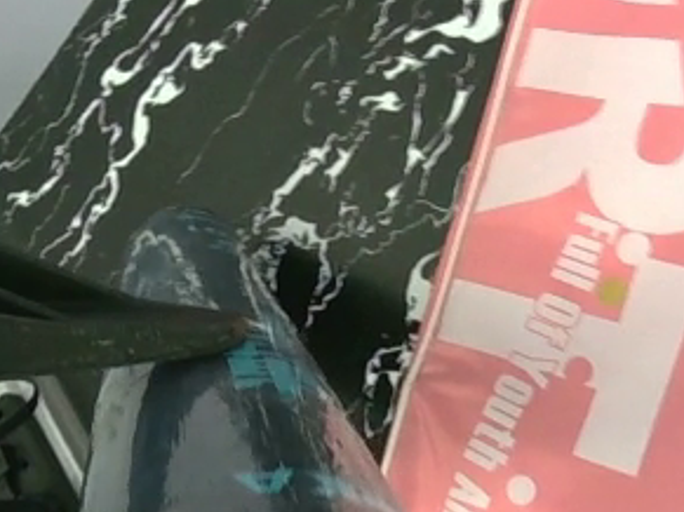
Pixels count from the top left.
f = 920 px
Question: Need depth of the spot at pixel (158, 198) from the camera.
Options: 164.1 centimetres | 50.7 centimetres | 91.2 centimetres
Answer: 50.7 centimetres

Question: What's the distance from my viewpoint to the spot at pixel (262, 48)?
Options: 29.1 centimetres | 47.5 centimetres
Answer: 47.5 centimetres

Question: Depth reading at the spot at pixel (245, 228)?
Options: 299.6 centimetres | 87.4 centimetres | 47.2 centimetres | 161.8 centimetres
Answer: 47.2 centimetres

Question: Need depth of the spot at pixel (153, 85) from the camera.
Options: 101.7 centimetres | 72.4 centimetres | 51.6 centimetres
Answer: 51.6 centimetres

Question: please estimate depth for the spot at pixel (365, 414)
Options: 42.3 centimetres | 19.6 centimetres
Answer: 42.3 centimetres

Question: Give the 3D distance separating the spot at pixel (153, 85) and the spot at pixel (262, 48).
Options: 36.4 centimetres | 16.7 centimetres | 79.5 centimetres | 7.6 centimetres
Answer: 7.6 centimetres

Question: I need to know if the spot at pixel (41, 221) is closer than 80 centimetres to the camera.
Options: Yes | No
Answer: Yes

